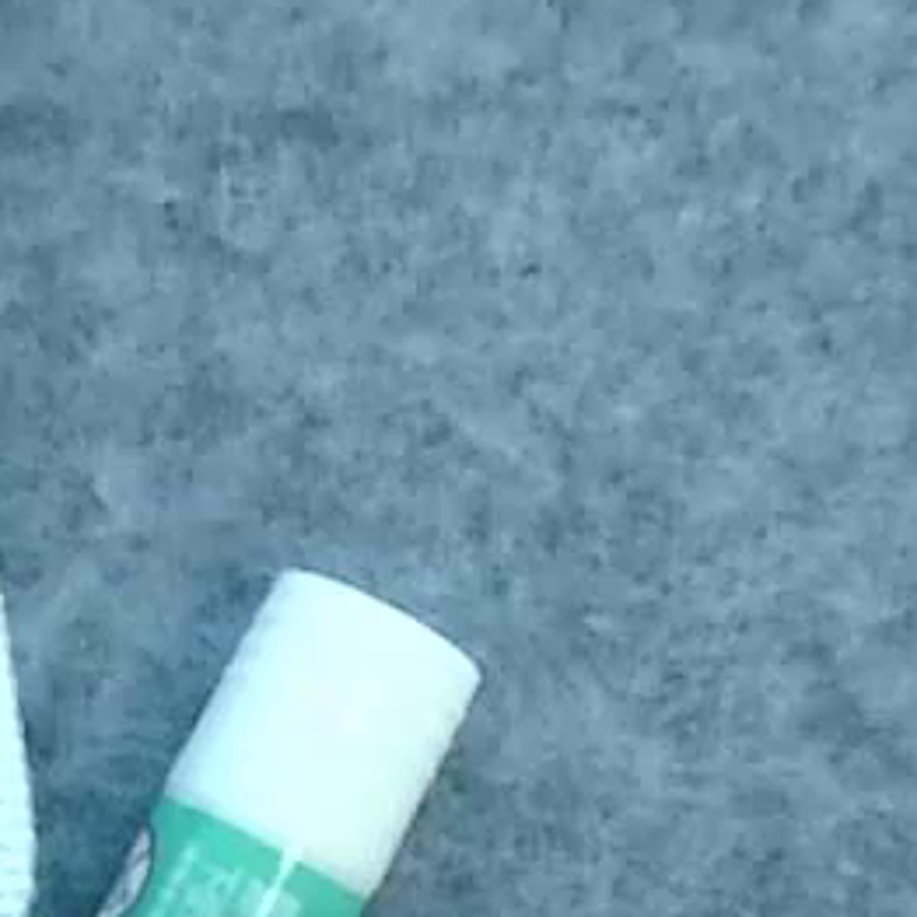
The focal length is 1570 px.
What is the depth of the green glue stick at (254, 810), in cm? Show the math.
Physical size ≈ 1.9 cm
Opposite edges: (176, 769), (380, 877)
Apparent size = √((380 - 176)² + (877 - 769)²) = 231 px
Depth = focal length × physical size / apparent size = 1570 × 1.9 / 231 = 12.9 cm
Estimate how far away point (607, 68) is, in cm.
15.4
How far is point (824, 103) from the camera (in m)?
0.152
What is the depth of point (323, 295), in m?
0.152
